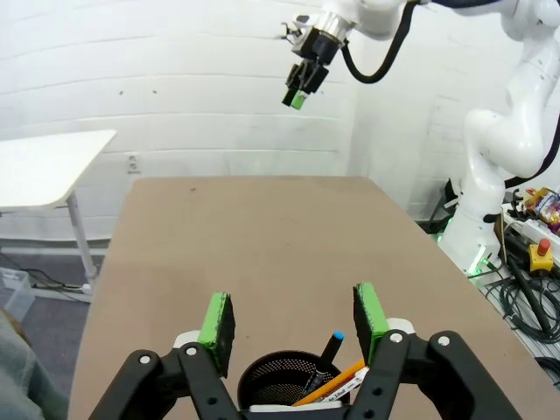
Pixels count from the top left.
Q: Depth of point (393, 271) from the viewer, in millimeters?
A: 483 mm.
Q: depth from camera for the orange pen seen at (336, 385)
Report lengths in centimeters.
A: 20.5 cm.
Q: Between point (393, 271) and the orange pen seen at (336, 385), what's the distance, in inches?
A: 12.4 in.
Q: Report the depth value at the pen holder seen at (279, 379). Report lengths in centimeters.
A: 24.9 cm.
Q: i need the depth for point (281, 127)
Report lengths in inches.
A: 66.4 in.
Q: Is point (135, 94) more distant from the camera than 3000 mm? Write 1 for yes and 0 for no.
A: 0
